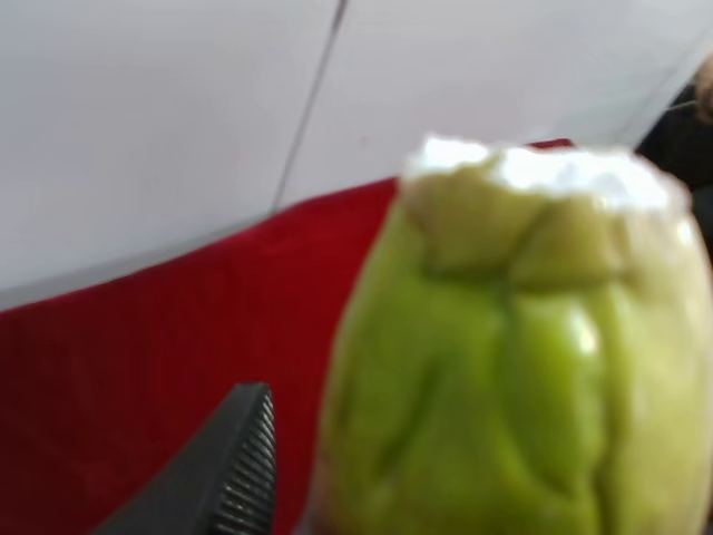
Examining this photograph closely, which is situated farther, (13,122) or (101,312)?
(101,312)

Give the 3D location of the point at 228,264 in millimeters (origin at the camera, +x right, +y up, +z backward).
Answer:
(-86, 3, -446)

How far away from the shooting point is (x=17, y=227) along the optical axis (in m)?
0.349

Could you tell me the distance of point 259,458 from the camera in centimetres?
9.2

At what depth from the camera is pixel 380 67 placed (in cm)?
41.9

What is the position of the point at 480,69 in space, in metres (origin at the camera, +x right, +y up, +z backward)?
(0.086, 0.143, -0.489)

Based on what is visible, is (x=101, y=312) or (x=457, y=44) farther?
(x=457, y=44)

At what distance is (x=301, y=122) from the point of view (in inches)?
16.34

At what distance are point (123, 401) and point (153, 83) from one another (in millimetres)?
166

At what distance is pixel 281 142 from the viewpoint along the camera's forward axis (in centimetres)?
42.0

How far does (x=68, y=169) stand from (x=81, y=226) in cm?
4.7

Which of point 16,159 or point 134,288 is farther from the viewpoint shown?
point 134,288

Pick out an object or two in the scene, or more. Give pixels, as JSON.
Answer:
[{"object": "eggplant", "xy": [525, 356]}]

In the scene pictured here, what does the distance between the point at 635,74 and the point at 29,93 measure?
0.548m

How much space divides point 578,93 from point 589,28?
8.4 centimetres

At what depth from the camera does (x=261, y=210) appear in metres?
0.465

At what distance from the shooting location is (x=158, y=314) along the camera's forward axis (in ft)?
1.325

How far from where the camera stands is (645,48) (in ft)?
2.026
